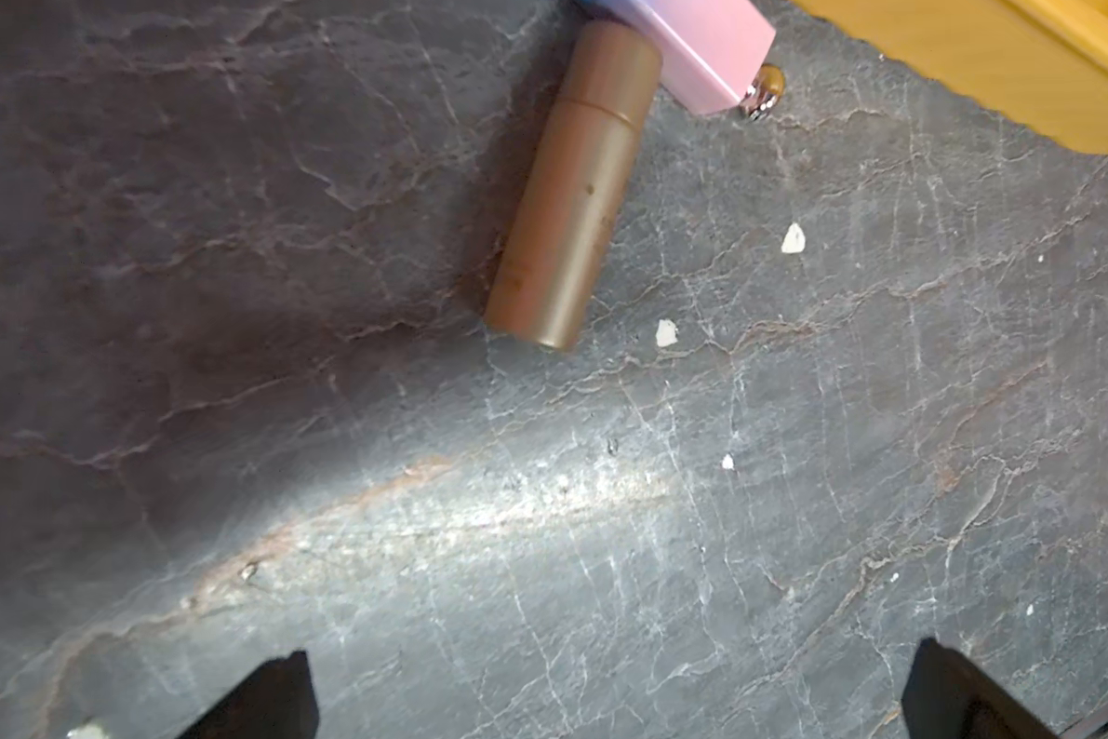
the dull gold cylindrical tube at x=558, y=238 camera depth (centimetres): 13.0
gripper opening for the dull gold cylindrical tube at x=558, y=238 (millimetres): 20
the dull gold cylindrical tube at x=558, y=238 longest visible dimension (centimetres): 6.4
